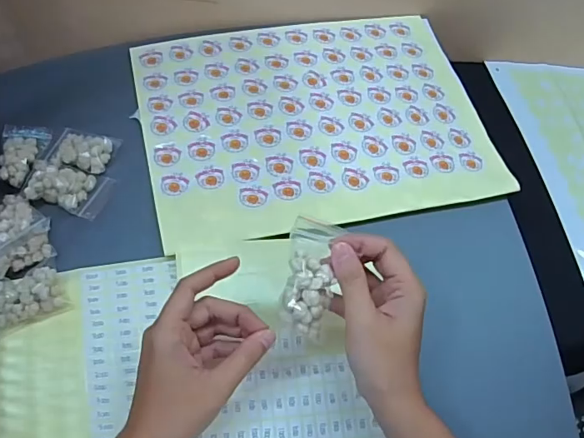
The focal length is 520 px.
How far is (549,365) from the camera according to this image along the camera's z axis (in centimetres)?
39.3

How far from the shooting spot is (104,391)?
13.41 inches

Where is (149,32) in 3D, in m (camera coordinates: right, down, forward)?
(-0.143, -0.199, 0.499)

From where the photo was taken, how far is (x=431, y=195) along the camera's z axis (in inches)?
17.54

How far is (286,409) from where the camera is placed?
0.35 m

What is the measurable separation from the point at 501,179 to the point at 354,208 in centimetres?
15.3

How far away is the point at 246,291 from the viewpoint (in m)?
0.38

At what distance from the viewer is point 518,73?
648 mm

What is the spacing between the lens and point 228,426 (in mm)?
344

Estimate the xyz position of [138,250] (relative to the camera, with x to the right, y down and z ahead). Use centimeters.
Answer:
(-12.2, 2.4, 39.8)

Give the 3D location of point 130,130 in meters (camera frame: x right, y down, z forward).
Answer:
(-0.146, -0.084, 0.454)

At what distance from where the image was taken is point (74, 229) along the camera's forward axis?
402 millimetres

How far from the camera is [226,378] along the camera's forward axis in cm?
29.8
